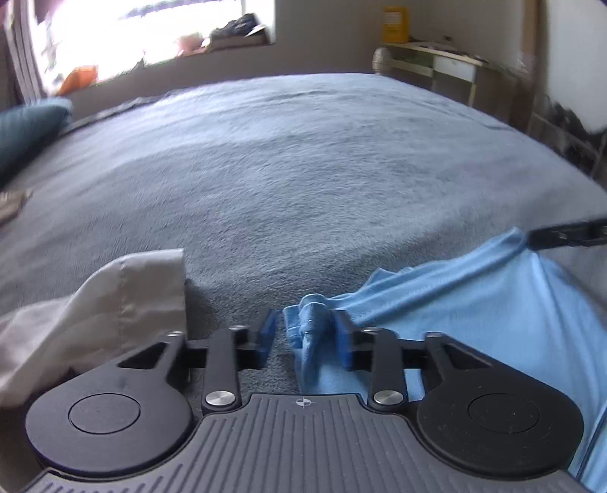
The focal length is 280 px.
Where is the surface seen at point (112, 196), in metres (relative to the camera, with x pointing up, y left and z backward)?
(0.068, 0.243, -0.292)

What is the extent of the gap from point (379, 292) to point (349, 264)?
0.130ft

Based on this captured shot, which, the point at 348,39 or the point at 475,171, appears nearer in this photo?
the point at 475,171

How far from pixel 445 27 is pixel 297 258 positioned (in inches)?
71.13

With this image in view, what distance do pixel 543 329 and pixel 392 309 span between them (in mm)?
108

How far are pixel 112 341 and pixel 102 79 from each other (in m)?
1.727

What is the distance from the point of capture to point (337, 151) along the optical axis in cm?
35.2

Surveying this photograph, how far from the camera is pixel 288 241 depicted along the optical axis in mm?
221

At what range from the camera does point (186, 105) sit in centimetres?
63.0

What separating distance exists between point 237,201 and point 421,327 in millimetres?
199

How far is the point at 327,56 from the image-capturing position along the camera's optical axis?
1.283 m

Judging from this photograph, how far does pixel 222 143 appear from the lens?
1.275 feet

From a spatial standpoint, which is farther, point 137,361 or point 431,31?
point 431,31

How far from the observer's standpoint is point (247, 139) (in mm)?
398

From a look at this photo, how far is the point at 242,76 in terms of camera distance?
4.376 ft

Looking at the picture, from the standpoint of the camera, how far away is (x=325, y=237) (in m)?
0.222

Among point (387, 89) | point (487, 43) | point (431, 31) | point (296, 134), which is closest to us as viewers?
point (296, 134)

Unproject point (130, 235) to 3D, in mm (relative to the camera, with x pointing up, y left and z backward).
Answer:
(14, 165, -229)

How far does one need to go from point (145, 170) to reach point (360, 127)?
0.339 m

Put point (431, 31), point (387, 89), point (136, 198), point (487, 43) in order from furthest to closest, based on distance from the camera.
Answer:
point (431, 31) → point (487, 43) → point (387, 89) → point (136, 198)

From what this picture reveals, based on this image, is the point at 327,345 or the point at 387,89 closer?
the point at 327,345

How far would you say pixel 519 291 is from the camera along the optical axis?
156 millimetres

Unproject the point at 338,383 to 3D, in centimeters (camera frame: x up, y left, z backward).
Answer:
(-6.7, -1.7, -13.1)
